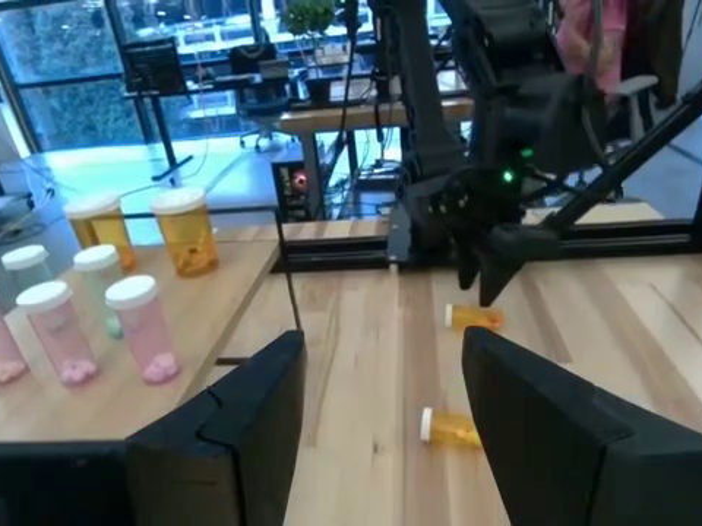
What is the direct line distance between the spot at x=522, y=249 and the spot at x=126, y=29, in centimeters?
Best guess: 463.5 centimeters.
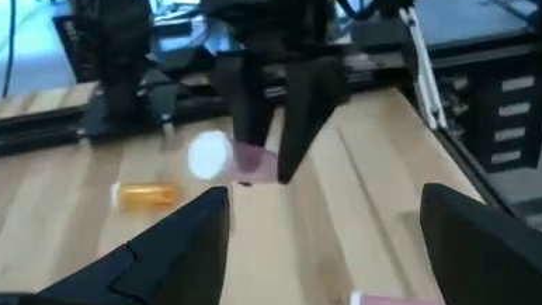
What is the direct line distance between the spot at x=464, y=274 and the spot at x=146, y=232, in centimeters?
Best guess: 5.9 centimeters.
